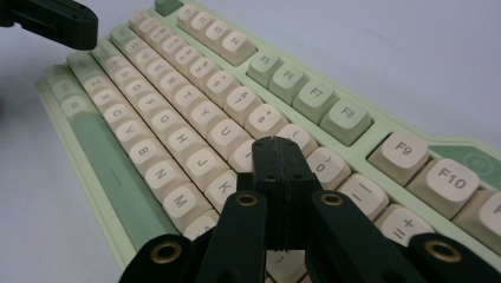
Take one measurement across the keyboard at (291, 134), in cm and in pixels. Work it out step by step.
Real span ≈ 20.9 cm
Edge pixels: (59, 133), (431, 136)
Apparent span = √((431 - 59)² + (136 - 133)²) = 372 px
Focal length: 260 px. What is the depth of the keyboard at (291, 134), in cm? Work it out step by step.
Distance from the camera = focal length × real span / apparent span = 260 × 20.9 / 372 = 14.6 cm
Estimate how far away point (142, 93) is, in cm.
16.0
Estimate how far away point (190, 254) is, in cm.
5.4
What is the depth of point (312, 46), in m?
0.207
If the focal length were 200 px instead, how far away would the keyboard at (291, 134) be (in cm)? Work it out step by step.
Distance from the camera = focal length × real span / apparent span = 200 × 20.9 / 372 = 11.2 cm
